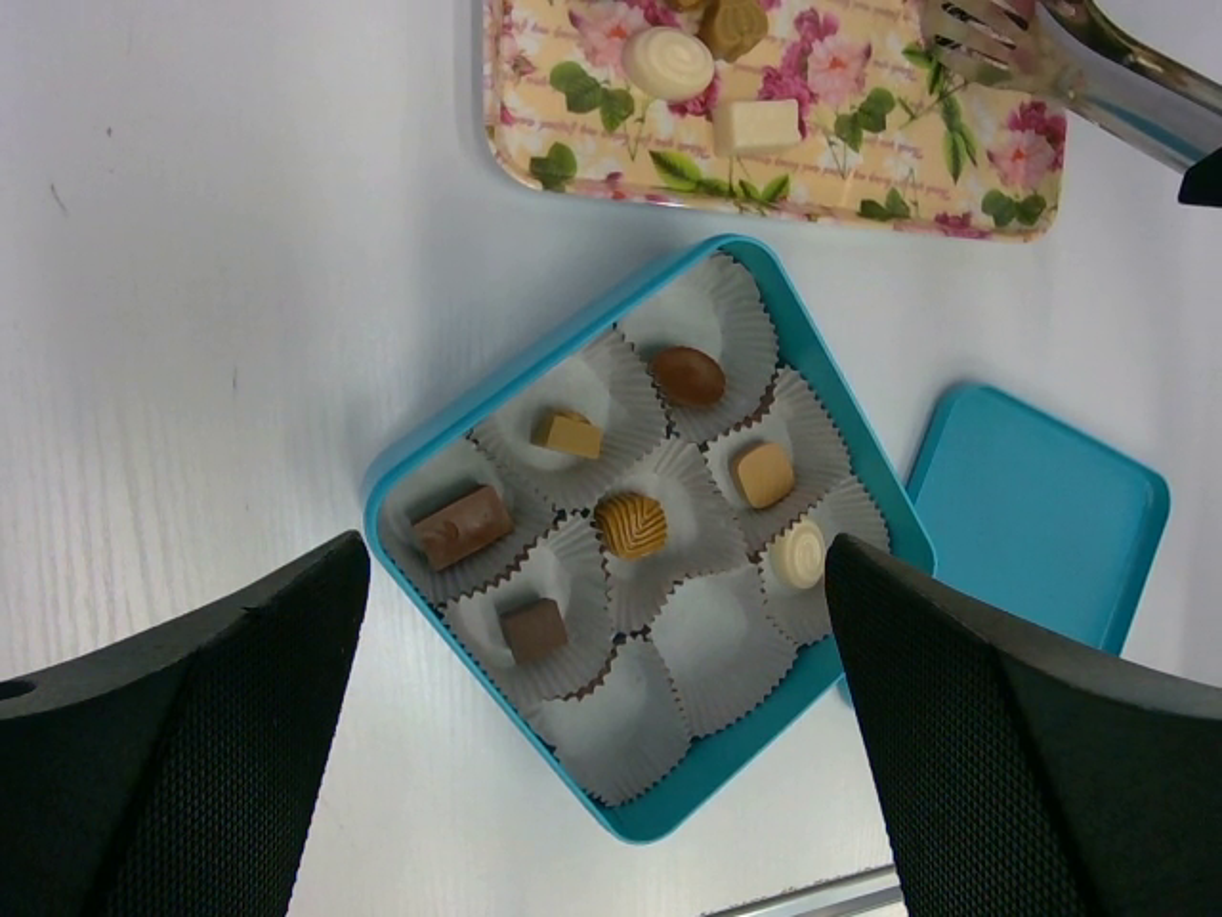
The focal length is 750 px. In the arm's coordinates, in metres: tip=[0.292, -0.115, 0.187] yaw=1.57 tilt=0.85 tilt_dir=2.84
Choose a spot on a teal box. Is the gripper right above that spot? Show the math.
Teal box: at (715, 759)
Going straight down, the gripper lands at: (467, 479)
Gap right in the image ≈ 0.099 m
Gap up in the image ≈ -0.120 m
Image right, in the arm's axes = (cos(yaw), sin(yaw)) = (cos(1.57), sin(1.57)) = (0.001, 1.000)
Image up, in the arm's axes = (-sin(yaw), cos(yaw)) = (-1.000, 0.001)
Move = gap right × image right + gap up × image up = 0.099 × (0.001, 1.000) + (-0.120) × (-1.000, 0.001) = (0.120, 0.099) m
New position = tip + move = (0.292, -0.115) + (0.120, 0.099) = (0.412, -0.016) m
Distance to move = √(0.120² + 0.099²) = 0.156 m
Lined up (within 0.02 m)? 0.156 ≥ 0.02, so no
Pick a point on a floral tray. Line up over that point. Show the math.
Floral tray: at (913, 151)
Going straight down, the gripper lands at: (467, 479)
Gap right in the image ≈ 0.216 m
Gap up in the image ≈ 0.154 m
Image right, in the arm's axes = (cos(yaw), sin(yaw)) = (cos(1.57), sin(1.57)) = (0.001, 1.000)
Image up, in the arm's axes = (-sin(yaw), cos(yaw)) = (-1.000, 0.001)
Move = gap right × image right + gap up × image up = 0.216 × (0.001, 1.000) + 0.154 × (-1.000, 0.001) = (-0.154, 0.216) m
New position = tip + move = (0.292, -0.115) + (-0.154, 0.216) = (0.138, 0.101) m
Distance to move = √((-0.154)² + 0.216²) = 0.265 m
Lined up before moving (within 0.02 m)? 0.265 ≥ 0.02, so no
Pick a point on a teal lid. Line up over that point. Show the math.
Teal lid: at (1045, 524)
Going straight down, the gripper lands at: (467, 479)
Gap right in the image ≈ 0.327 m
Gap up in the image ≈ -0.036 m
Image right, in the arm's axes = (cos(yaw), sin(yaw)) = (cos(1.57), sin(1.57)) = (0.001, 1.000)
Image up, in the arm's axes = (-sin(yaw), cos(yaw)) = (-1.000, 0.001)
Move = gap right × image right + gap up × image up = 0.327 × (0.001, 1.000) + (-0.036) × (-1.000, 0.001) = (0.036, 0.327) m
New position = tip + move = (0.292, -0.115) + (0.036, 0.327) = (0.328, 0.212) m
Distance to move = √(0.036² + 0.327²) = 0.329 m
Lined up before moving (within 0.02 m)? 0.329 ≥ 0.02, so no
